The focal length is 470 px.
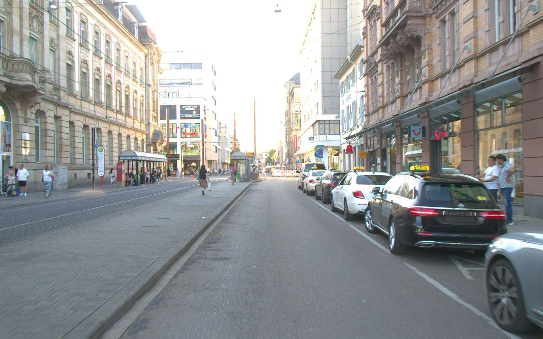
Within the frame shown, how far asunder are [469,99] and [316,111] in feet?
170

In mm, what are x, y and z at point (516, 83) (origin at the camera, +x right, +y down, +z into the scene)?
(7105, -2383, 13575)

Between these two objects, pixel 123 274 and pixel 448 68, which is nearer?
pixel 123 274

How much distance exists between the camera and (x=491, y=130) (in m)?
16.2

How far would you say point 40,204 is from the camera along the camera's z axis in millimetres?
21326

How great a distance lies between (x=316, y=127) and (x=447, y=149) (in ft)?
141

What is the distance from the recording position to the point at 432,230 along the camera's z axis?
306 inches

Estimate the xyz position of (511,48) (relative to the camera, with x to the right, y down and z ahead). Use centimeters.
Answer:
(731, -351, 1428)

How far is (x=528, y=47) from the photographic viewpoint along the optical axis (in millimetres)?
13289

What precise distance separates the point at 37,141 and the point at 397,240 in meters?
31.8

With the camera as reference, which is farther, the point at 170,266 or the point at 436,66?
the point at 436,66

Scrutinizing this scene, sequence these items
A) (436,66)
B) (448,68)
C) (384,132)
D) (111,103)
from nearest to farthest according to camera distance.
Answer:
(448,68) → (436,66) → (384,132) → (111,103)

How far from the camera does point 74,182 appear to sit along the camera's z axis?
126ft

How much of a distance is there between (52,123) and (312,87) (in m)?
46.1

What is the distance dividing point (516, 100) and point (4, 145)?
28.2 m

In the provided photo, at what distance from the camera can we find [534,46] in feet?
41.8

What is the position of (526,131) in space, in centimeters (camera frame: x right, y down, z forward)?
(707, -101, 1299)

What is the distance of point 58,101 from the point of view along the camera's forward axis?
37.2m

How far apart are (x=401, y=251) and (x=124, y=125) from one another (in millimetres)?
51120

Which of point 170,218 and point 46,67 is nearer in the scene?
point 170,218

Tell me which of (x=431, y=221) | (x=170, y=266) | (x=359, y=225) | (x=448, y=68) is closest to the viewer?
(x=170, y=266)

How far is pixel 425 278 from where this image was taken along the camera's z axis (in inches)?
280

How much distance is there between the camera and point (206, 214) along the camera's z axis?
14.6m
